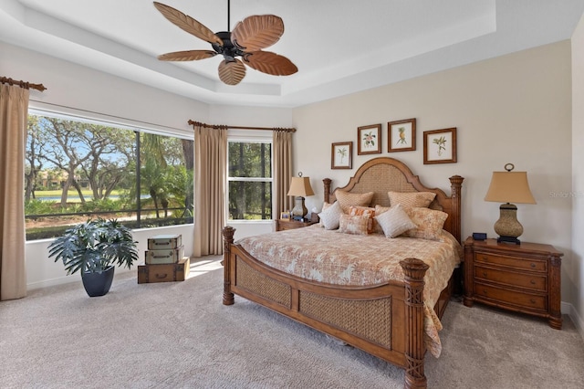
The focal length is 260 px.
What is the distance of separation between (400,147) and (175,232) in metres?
3.80

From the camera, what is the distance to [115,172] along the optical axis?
4.14 meters

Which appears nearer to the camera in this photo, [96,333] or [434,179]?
[96,333]

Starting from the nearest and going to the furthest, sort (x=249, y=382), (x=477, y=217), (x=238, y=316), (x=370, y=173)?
(x=249, y=382), (x=238, y=316), (x=477, y=217), (x=370, y=173)

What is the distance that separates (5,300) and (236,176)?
131 inches

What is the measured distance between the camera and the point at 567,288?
2.58 metres

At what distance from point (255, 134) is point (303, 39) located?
2.13 meters

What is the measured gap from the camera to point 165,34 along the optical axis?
2967 mm

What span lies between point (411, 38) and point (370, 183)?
1.86 m

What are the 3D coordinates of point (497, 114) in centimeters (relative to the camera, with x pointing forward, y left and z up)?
(297, -234, 91)

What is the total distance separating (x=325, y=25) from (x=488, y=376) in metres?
3.30

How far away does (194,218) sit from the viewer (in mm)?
4574

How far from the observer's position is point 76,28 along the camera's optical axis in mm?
2848

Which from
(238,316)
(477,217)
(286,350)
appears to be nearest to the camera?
(286,350)

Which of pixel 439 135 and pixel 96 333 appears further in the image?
pixel 439 135

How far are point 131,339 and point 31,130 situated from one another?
10.1 feet

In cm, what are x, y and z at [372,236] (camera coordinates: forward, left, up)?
(301, -93, -48)

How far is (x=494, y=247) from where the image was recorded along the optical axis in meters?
2.54

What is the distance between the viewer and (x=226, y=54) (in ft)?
7.36

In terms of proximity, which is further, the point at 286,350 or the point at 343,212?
the point at 343,212

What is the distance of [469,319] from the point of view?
2443 mm

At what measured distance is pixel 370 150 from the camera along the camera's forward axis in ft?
13.1

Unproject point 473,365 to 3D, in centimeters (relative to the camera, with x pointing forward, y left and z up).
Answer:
(179, -125, -118)
